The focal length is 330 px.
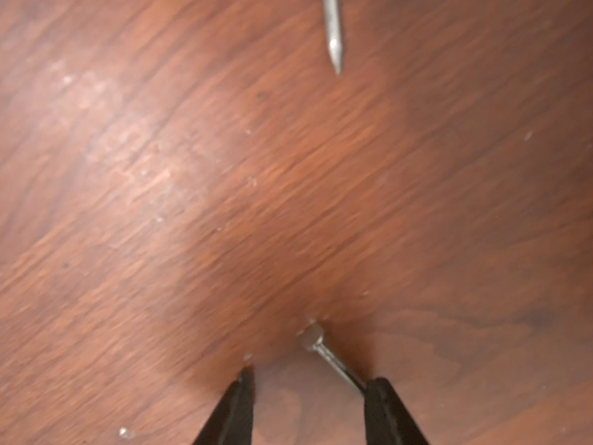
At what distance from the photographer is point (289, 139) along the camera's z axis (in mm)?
73

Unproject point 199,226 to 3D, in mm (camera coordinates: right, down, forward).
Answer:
(-23, 1, 80)

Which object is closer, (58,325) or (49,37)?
(49,37)

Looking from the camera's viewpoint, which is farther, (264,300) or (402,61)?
(264,300)

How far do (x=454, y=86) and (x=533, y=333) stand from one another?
75 millimetres

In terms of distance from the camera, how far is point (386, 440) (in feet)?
0.274

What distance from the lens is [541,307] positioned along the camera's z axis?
95mm

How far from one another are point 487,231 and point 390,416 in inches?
1.97

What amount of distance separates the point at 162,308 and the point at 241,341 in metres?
0.022

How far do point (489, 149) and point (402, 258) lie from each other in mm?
32

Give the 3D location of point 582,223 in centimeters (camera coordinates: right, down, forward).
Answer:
(7.6, 0.0, 8.5)

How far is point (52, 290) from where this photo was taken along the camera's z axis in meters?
0.085

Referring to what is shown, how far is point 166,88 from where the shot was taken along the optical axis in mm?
68

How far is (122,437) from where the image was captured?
10.5cm

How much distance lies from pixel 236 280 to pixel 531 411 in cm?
10.9

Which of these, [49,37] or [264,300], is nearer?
[49,37]

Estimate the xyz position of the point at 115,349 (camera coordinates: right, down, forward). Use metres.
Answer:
(-0.048, 0.032, 0.093)

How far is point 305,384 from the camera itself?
0.331ft

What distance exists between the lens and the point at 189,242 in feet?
0.268

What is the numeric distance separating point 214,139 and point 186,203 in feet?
0.051

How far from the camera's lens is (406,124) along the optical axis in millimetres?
73
